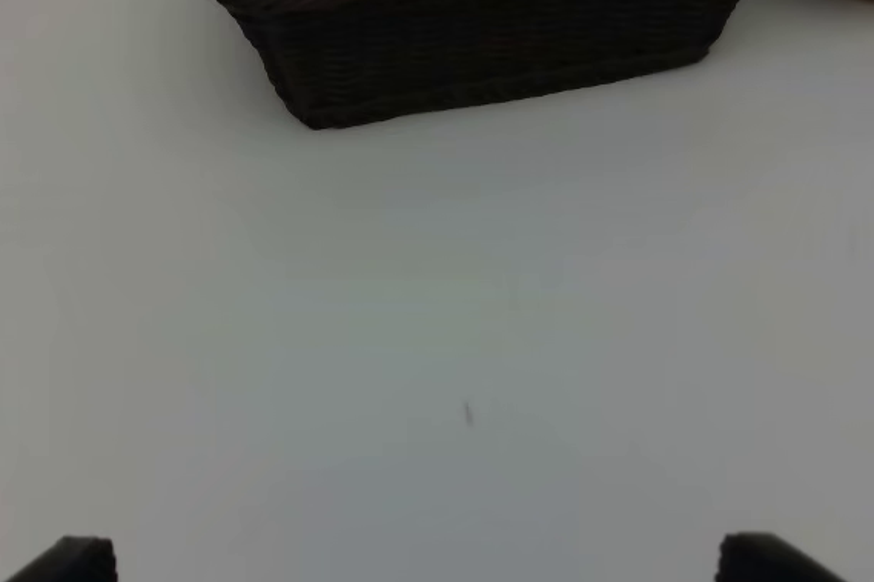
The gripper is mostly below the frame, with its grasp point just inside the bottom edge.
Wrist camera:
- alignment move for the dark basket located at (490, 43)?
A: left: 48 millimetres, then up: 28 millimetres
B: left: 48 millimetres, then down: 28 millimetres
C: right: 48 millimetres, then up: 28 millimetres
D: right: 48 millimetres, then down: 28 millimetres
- C
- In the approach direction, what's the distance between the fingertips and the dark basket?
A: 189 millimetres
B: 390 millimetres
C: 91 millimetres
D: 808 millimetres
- B
